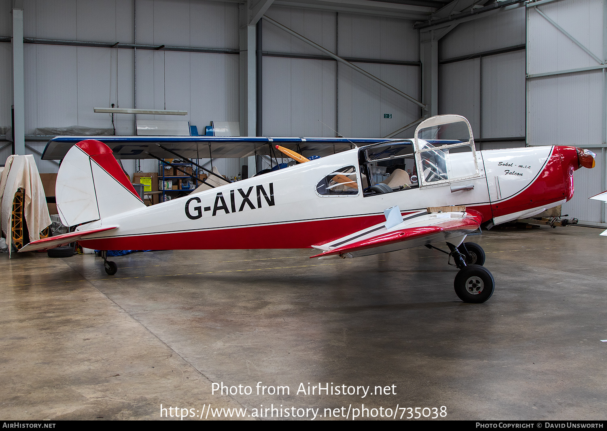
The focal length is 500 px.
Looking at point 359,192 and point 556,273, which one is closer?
point 359,192

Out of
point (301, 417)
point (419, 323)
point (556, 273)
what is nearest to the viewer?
point (301, 417)

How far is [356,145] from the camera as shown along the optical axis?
12953 millimetres

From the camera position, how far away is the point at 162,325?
511cm

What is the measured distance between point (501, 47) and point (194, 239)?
15.7m

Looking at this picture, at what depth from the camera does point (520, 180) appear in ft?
20.2

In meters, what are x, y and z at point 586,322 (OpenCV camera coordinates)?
(2.89, 1.10, 5.08)

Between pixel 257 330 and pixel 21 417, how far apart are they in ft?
7.32

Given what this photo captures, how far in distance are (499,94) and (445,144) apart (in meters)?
13.9

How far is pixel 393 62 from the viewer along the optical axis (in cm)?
2056

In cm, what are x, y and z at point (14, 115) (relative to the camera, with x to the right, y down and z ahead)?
(-868, -300, 1491)

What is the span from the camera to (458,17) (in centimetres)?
1886

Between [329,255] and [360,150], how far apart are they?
1934 millimetres

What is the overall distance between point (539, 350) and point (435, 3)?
1849cm

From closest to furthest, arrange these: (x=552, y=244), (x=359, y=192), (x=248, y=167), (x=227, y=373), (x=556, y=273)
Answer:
1. (x=227, y=373)
2. (x=359, y=192)
3. (x=556, y=273)
4. (x=552, y=244)
5. (x=248, y=167)

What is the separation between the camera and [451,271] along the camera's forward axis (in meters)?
7.83

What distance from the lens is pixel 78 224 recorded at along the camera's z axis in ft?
23.2

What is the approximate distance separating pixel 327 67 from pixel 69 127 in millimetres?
9641

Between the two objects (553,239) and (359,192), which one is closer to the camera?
(359,192)

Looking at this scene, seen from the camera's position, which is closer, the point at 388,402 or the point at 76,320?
the point at 388,402

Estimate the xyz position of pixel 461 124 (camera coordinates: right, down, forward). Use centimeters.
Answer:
(205, -119, 646)

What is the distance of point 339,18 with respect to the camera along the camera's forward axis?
19.4 m

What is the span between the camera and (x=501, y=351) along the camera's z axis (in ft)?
14.0
